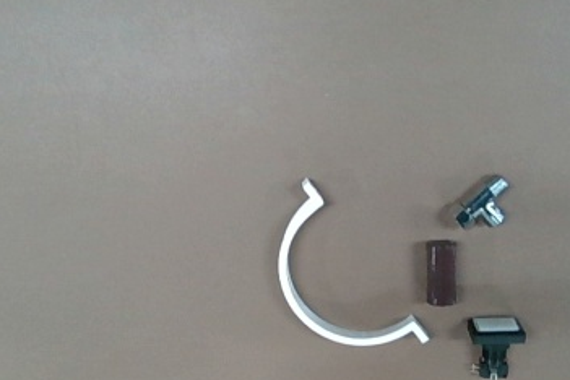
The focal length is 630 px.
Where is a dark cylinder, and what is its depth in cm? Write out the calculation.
Pixel: (440, 254)
Edge pixels: (440, 241), (440, 306)
Apparent size = 306 − 241 = 65 px
Physical size ≈ 6.4 cm
Distance from the camera = focal length × physical size / apparent size = 630 × 6.4 / 65 = 62.0 cm
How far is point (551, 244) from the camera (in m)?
0.62
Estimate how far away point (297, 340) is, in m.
0.66
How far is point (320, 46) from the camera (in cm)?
59.2
